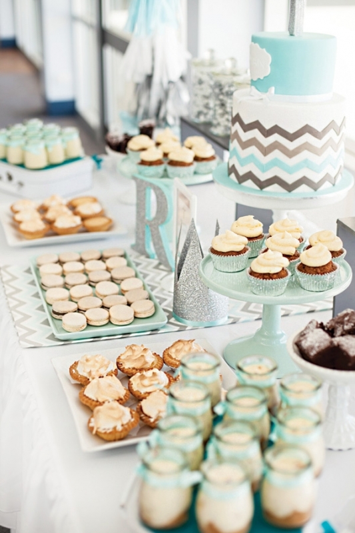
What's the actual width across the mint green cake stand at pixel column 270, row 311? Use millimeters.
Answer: Approx. 222 mm
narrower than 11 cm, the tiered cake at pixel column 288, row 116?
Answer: No
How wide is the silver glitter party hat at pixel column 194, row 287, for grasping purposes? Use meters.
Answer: Approx. 0.09 m
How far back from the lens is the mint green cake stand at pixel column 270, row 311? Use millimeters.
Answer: Approx. 1690 mm
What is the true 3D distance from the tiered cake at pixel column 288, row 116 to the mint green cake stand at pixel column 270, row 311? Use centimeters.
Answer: Approx. 32 cm
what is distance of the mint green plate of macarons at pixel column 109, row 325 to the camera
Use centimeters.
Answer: Approx. 178 cm
